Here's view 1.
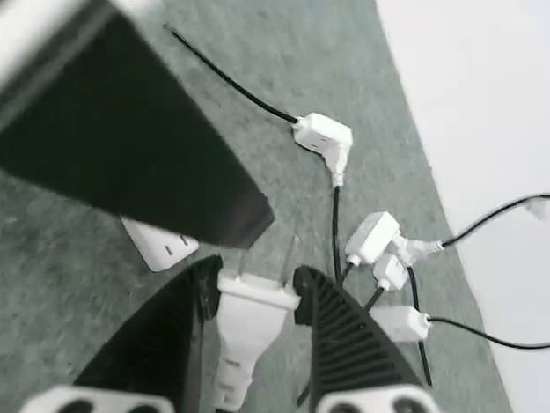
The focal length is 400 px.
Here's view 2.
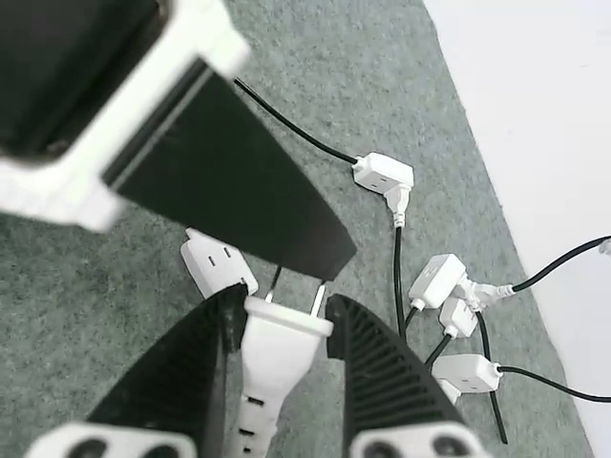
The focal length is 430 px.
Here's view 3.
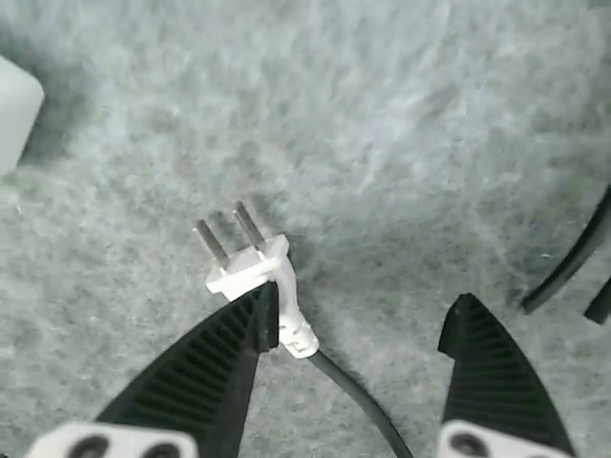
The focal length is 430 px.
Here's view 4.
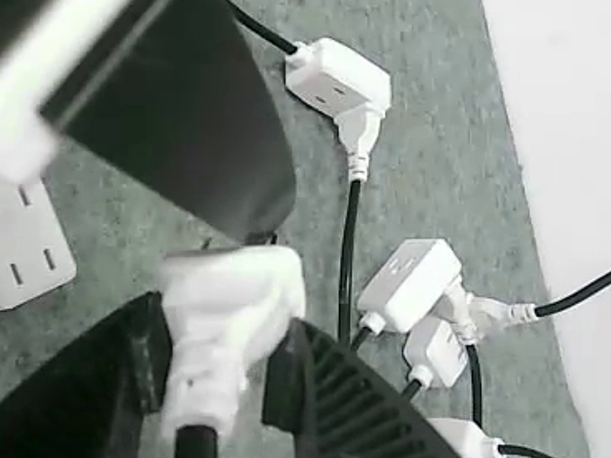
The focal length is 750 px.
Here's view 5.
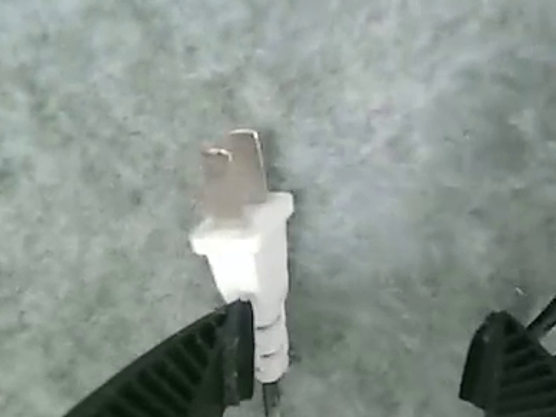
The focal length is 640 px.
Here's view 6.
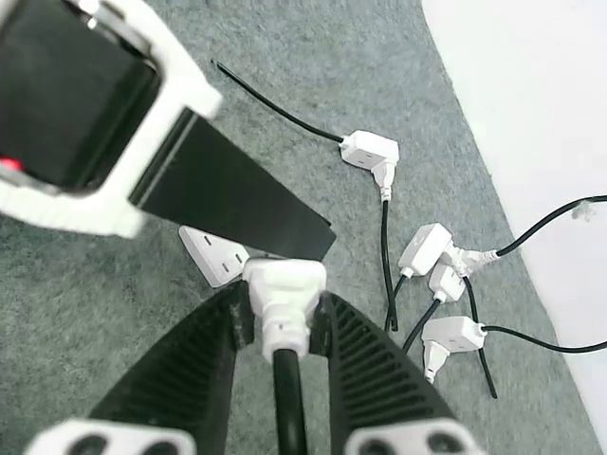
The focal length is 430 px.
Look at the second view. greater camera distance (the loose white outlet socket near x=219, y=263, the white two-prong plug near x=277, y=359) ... the loose white outlet socket
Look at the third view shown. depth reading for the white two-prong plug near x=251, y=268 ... 12 cm
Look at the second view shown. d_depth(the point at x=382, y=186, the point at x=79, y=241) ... 13 cm
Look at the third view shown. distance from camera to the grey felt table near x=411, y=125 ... 11 cm
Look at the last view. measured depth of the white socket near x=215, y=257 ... 30 cm
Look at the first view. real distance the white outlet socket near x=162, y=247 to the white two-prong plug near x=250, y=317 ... 14 cm
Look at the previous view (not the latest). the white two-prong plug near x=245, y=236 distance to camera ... 13 cm
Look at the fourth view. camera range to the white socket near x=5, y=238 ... 24 cm
